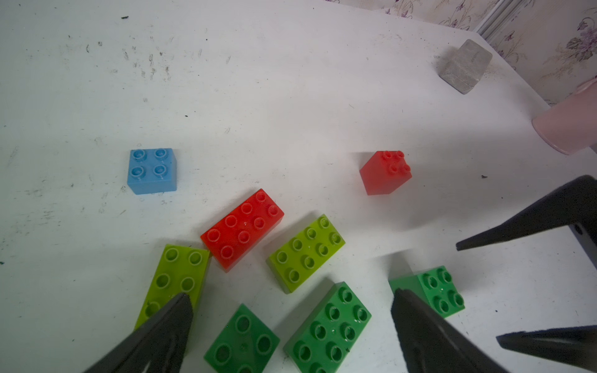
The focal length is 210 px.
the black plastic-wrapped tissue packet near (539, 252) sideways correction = no black plastic-wrapped tissue packet visible
TCP delta to the green square brick near (242, 339) = left: 3.1 cm; down: 4.5 cm; forward: 0.9 cm
distance from fingertips to the blue square brick = 15.4 cm
